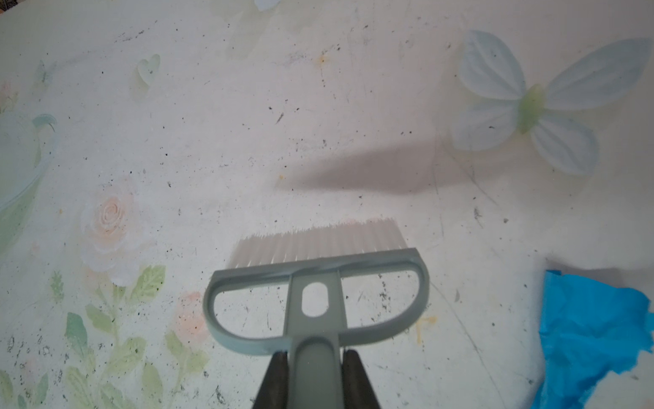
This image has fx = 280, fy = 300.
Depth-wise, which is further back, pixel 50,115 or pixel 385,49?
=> pixel 50,115
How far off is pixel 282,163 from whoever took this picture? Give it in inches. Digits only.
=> 9.7
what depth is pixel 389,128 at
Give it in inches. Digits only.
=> 8.8
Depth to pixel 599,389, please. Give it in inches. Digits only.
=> 6.8
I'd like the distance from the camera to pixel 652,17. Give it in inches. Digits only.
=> 7.2
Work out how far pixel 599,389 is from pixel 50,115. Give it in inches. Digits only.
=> 23.3
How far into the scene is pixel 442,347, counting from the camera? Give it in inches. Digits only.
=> 7.8
